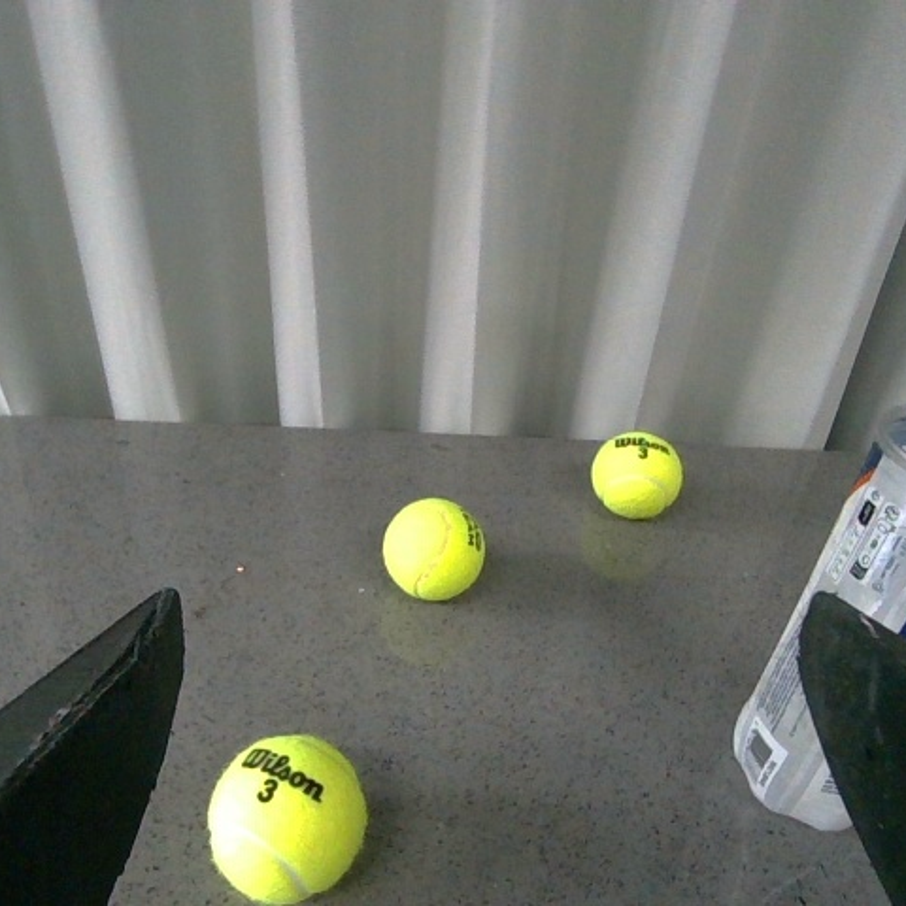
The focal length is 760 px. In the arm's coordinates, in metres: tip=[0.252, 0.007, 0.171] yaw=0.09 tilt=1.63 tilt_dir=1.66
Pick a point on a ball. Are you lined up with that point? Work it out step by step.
Ball: pixel (287, 818)
Spot straight below the gripper: below the picture
Gap right in the picture ≈ -0.056 m
Gap up in the picture ≈ 0.130 m
Picture right, in the arm's axes = (cos(yaw), sin(yaw)) = (cos(0.09), sin(0.09)) = (0.996, 0.090)
Picture up, in the arm's axes = (-sin(yaw), cos(yaw)) = (-0.090, 0.996)
Move = gap right × picture right + gap up × picture up = -0.056 × (0.996, 0.090) + 0.130 × (-0.090, 0.996) = (-0.067, 0.124) m
Target = tip + move = (0.252, 0.007) + (-0.067, 0.124) = (0.185, 0.131) m
Distance to move = √((-0.067)² + 0.124²) = 0.141 m
Lined up (within 0.02 m)? 0.141 ≥ 0.02, so no
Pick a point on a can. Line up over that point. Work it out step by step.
Can: pixel (899, 604)
Spot straight below the gripper: below the picture
Gap right in the picture ≈ 0.187 m
Gap up in the picture ≈ 0.159 m
Picture right, in the arm's axes = (cos(yaw), sin(yaw)) = (cos(0.09), sin(0.09)) = (0.996, 0.090)
Picture up, in the arm's axes = (-sin(yaw), cos(yaw)) = (-0.090, 0.996)
Move = gap right × picture right + gap up × picture up = 0.187 × (0.996, 0.090) + 0.159 × (-0.090, 0.996) = (0.172, 0.175) m
Target = tip + move = (0.252, 0.007) + (0.172, 0.175) = (0.424, 0.182) m
Distance to move = √(0.172² + 0.175²) = 0.245 m
Lined up already (within 0.02 m)? 0.245 ≥ 0.02, so no
